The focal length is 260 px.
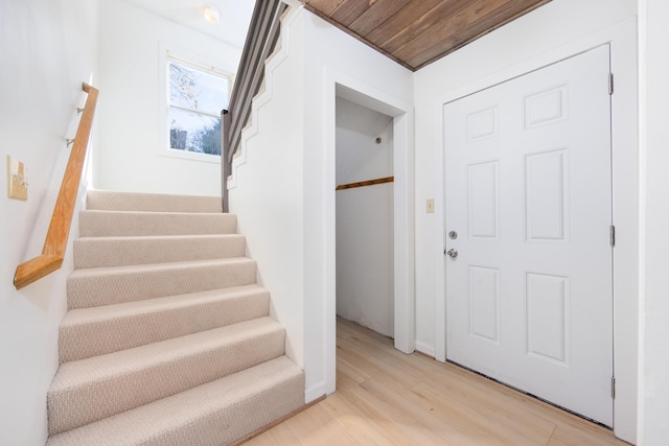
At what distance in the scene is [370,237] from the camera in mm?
2746

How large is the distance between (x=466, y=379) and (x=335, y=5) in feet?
8.33

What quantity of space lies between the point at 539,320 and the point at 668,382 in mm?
1039

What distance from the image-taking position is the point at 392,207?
8.26ft

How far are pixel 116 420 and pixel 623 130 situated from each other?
2.72 metres

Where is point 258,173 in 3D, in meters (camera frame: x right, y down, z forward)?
(-0.61, -0.39, 2.12)

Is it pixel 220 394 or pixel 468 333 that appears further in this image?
pixel 468 333

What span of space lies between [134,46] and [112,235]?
260cm

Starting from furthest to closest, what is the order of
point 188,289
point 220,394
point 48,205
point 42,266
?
point 188,289
point 220,394
point 48,205
point 42,266

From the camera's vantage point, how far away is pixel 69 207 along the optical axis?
104cm

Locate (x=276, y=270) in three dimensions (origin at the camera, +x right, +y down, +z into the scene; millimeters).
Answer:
(-405, 328, 1841)

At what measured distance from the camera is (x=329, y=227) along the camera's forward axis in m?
1.67

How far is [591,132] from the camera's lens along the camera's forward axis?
1.41m

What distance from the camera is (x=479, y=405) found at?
155 cm

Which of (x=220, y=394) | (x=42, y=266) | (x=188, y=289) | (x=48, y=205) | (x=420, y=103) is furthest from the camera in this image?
(x=420, y=103)

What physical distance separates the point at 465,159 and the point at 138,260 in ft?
7.92

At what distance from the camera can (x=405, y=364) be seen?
6.63 ft

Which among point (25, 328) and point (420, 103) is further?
point (420, 103)

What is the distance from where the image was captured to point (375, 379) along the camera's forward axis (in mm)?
1817

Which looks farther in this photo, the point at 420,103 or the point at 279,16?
the point at 420,103

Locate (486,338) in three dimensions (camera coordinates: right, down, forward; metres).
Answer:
(1.05, 0.80, 1.83)

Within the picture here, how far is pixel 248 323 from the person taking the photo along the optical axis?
1759mm

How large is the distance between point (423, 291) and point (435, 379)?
627mm
